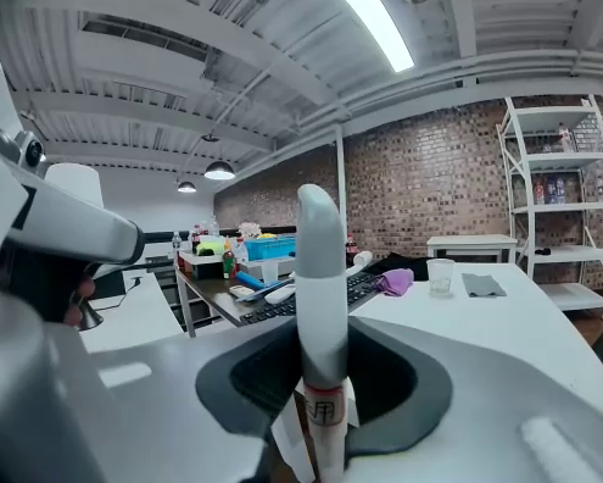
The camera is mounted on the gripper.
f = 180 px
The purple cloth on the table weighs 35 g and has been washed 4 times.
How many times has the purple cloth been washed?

4 times

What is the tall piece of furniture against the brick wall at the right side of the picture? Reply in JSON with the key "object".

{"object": "white shelving unit"}

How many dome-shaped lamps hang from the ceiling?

Two dome-shaped lamps hang from the ceiling.

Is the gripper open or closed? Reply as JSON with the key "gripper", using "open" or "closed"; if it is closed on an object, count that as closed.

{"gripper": "closed"}

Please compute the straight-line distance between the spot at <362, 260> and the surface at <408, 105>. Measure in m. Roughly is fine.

2.4 m

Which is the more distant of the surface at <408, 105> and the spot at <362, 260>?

the surface at <408, 105>

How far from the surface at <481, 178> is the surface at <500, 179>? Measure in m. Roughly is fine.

0.2 m

